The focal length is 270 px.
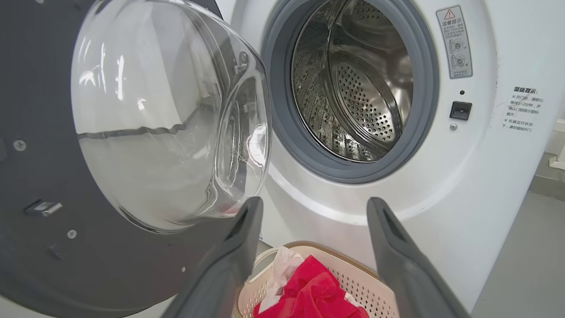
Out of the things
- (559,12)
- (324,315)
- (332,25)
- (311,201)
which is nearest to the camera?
(559,12)

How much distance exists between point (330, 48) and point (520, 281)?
80.2cm

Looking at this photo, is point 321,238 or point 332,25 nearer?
point 321,238

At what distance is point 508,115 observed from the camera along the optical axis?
281 millimetres

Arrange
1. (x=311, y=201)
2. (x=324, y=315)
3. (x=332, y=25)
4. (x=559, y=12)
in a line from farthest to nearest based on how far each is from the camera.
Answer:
(x=332, y=25) > (x=311, y=201) > (x=324, y=315) > (x=559, y=12)

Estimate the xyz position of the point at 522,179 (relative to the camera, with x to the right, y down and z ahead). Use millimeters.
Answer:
(295, 26, 294)

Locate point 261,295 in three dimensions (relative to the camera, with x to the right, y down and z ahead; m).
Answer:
(-0.044, 0.288, 0.556)

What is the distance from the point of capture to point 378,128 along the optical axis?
787mm

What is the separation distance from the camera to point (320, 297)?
1.482ft

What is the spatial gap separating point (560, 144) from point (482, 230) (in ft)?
3.05

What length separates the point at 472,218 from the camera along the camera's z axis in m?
0.35

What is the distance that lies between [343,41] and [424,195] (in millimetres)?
524

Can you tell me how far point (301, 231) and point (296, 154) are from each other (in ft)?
0.64

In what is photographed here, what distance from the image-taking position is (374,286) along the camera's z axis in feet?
1.62

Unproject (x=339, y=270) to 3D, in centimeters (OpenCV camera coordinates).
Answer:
(12.4, 24.4, 56.1)

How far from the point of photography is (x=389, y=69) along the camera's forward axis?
2.317 ft

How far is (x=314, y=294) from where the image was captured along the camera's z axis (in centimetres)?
45.1

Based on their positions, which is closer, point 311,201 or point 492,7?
point 492,7

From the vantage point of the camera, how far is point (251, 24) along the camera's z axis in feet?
1.69

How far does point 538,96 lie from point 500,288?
1.833 ft

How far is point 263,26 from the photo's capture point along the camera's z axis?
0.50 metres

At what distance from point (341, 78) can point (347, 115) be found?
0.386ft

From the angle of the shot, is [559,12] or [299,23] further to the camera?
[299,23]
